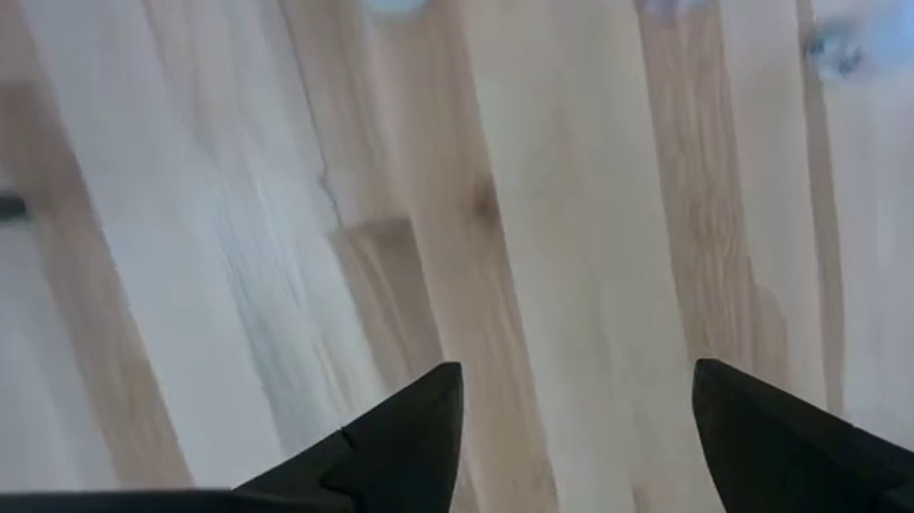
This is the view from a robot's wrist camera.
Input: What's the along-axis gap between the gripper tips and the white bottle at (873, 43) (meters)? Digits only.
Output: 0.231
Input: The gripper should point straight at the white bottle at (873, 43). How far must it move in each in-plane direction (meters)?
Output: right by 0.181, then up by 0.085
